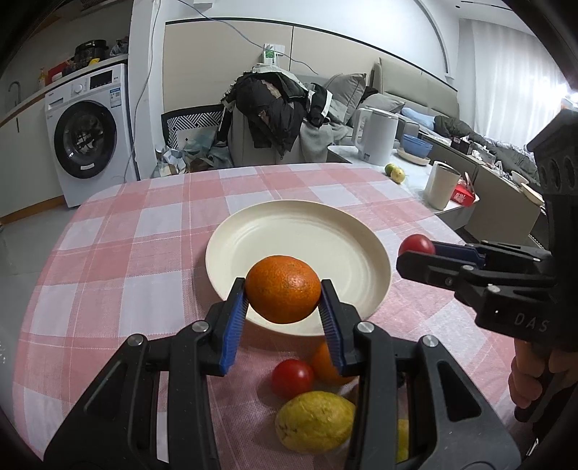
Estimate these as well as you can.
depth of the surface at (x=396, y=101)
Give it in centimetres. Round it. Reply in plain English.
Roughly 190 cm from the viewpoint.
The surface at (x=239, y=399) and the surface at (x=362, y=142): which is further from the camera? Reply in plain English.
The farther one is the surface at (x=362, y=142).
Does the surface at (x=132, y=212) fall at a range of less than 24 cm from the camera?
No.
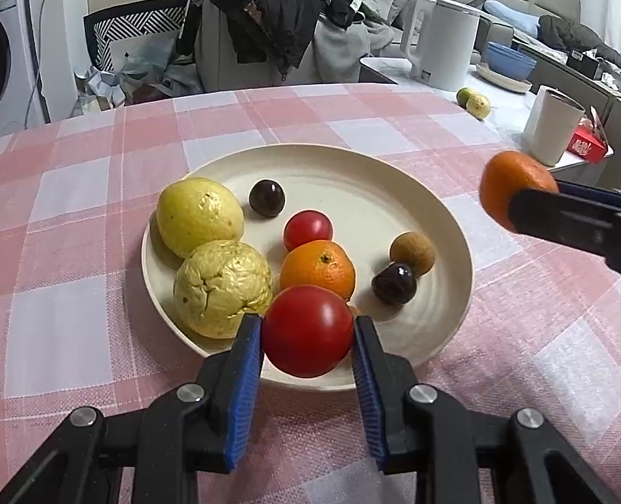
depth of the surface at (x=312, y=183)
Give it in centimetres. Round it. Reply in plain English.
Roughly 33 cm from the viewpoint.
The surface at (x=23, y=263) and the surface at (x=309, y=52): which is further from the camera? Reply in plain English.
The farther one is the surface at (x=309, y=52).
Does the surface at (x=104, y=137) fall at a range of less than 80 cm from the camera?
Yes.
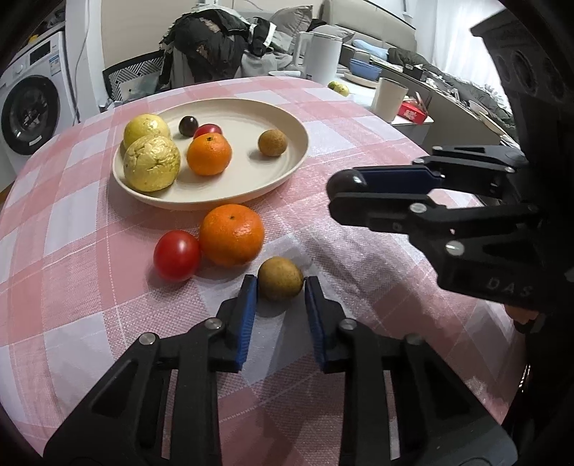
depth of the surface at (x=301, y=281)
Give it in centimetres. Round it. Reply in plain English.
Roughly 14 cm from the viewpoint.
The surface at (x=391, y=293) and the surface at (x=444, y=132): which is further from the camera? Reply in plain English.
The farther one is the surface at (x=444, y=132).
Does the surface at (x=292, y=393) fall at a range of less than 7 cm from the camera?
No.
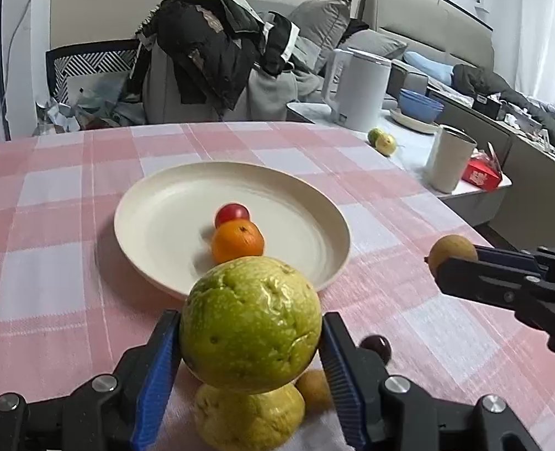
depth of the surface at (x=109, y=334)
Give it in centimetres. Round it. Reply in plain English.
Roughly 23 cm from the viewpoint.
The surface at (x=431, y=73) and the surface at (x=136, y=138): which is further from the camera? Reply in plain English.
The farther one is the surface at (x=431, y=73).
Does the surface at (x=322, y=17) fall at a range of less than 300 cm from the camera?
Yes.
